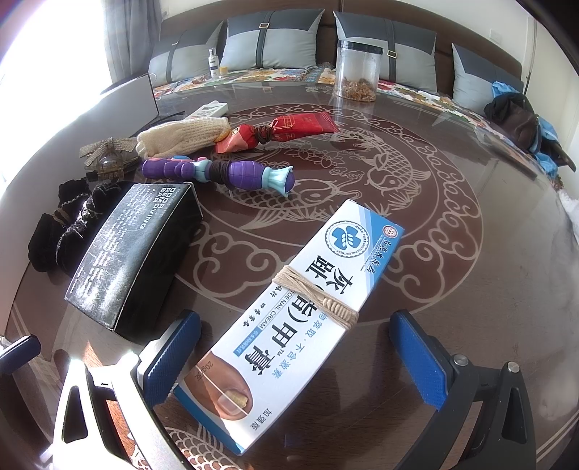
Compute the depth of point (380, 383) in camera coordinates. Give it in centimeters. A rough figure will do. 9 cm.
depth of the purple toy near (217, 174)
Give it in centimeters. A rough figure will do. 15 cm.
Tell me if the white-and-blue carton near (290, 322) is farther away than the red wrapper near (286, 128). No.
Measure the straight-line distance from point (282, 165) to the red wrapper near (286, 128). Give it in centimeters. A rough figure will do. 4 cm.
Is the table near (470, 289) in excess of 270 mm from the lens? No.
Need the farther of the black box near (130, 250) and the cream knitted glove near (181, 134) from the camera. The cream knitted glove.
